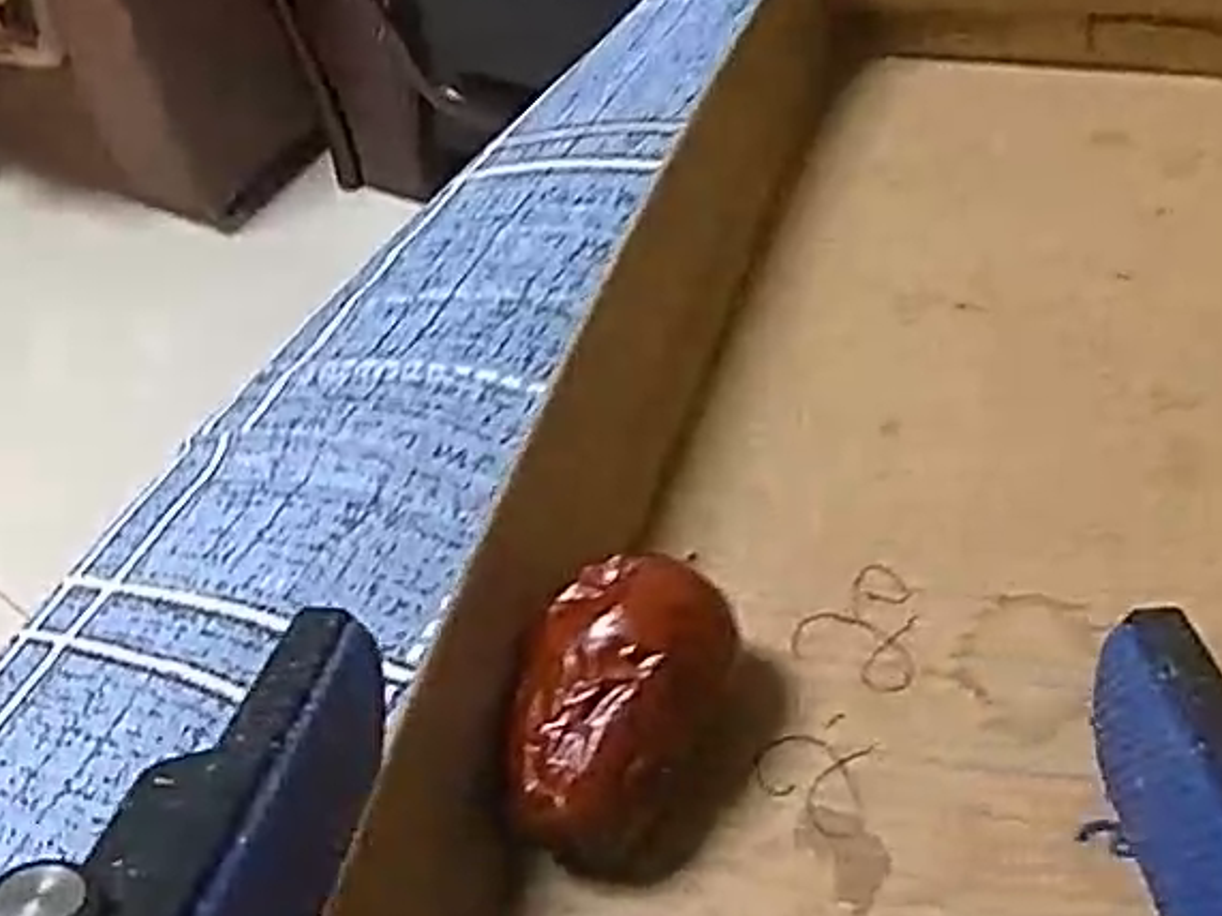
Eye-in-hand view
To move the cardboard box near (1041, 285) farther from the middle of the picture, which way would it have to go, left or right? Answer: Right.
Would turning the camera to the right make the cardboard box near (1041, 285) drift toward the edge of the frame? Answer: No.
